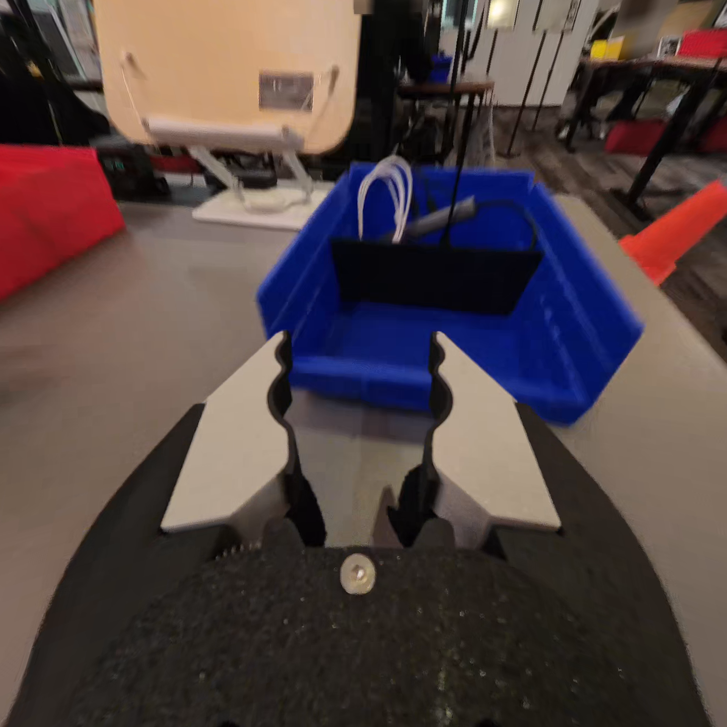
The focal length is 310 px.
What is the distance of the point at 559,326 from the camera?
230mm

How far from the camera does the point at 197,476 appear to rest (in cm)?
6.9

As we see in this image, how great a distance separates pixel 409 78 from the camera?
1.592 meters

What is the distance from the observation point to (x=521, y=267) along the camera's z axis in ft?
0.916

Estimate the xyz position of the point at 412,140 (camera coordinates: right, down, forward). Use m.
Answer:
(0.297, -1.340, 1.832)

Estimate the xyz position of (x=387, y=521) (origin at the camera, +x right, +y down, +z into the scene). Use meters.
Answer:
(0.015, 0.098, 0.189)

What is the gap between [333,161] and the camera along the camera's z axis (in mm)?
1630

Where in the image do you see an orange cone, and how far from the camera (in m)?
(676, 232), 1.388 m

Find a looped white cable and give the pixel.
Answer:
(387, 197)

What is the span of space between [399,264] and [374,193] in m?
0.150

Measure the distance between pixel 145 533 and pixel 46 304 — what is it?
0.445 metres

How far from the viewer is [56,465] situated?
0.215 m

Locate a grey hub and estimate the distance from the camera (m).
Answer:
[444, 218], 0.354 m

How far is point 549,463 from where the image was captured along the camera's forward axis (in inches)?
2.84

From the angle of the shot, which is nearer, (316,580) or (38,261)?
(316,580)

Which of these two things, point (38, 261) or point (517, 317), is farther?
point (38, 261)

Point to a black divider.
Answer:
[432, 275]

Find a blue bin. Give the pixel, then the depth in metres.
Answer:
(558,314), 0.232 metres

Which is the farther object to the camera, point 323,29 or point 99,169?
point 99,169

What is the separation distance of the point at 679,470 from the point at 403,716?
274 millimetres

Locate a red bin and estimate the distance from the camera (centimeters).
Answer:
(47, 212), 37.8 centimeters

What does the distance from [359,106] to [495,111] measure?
4.906 m

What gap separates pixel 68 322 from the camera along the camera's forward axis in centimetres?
32.7
